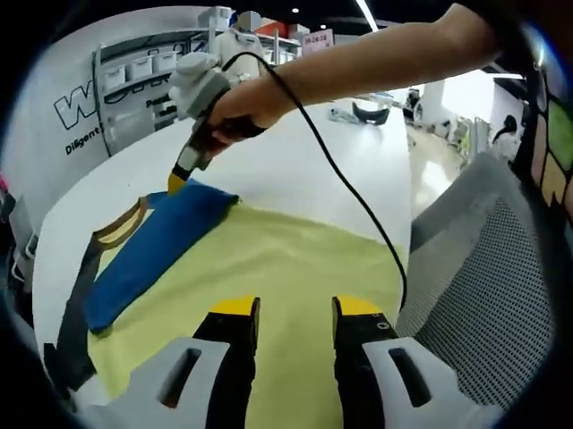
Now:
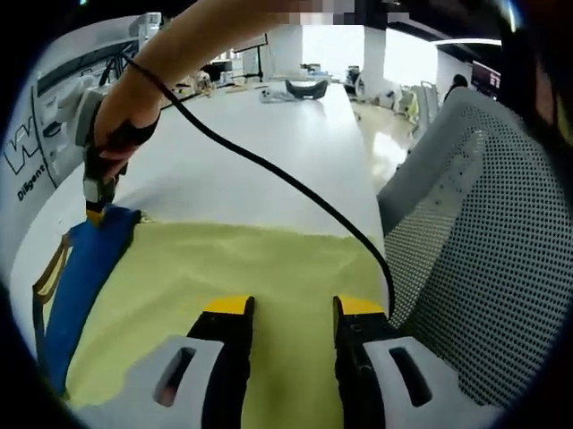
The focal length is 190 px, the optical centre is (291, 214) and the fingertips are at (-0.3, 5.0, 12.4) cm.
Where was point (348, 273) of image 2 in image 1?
[377, 275]
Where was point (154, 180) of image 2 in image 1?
[244, 173]
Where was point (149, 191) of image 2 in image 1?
[239, 181]
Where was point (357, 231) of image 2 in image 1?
[388, 239]
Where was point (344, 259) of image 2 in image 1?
[377, 259]
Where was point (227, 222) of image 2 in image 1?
[307, 217]
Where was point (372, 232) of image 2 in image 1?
[398, 243]
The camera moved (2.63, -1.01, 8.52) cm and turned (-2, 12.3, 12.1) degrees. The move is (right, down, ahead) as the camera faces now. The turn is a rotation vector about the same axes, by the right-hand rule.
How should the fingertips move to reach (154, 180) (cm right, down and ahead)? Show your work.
Match in image 1: (244, 173)
Lens distortion: too large to triangulate
Depth by eye ~ 23.8 cm
Right of the camera ~ -21.3 cm
Down from the camera ~ -5.2 cm
From the fingertips = (right, down, depth) - fingertips = (-21.3, -5.2, 23.8) - (-0.3, 5.0, 12.4) = (-21.0, -10.2, 11.4) cm
If I closed now, would that point be between the fingertips? no
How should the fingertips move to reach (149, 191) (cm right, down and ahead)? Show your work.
Match in image 1: (239, 181)
Lens distortion: too large to triangulate
Depth by eye ~ 21.8 cm
Right of the camera ~ -20.6 cm
Down from the camera ~ -3.2 cm
From the fingertips = (right, down, depth) - fingertips = (-20.6, -3.2, 21.8) - (-0.3, 5.0, 12.4) = (-20.3, -8.2, 9.4) cm
If I closed now, would that point be between the fingertips? no
